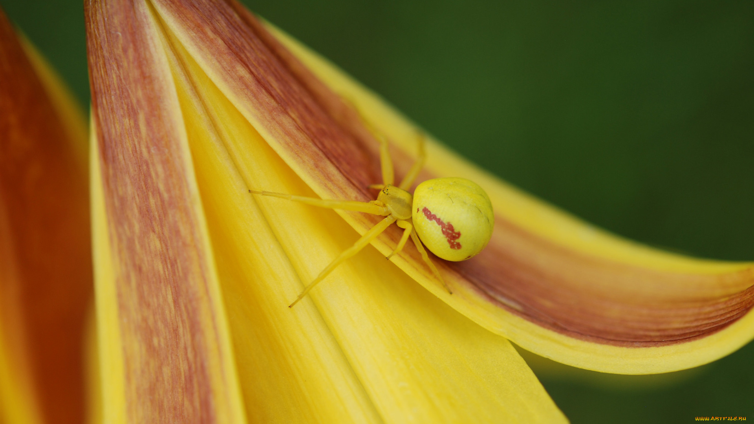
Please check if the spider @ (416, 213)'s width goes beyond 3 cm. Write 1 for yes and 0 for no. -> 0
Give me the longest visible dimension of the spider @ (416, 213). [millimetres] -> 22 mm
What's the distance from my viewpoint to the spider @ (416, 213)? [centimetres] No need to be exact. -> 6 cm
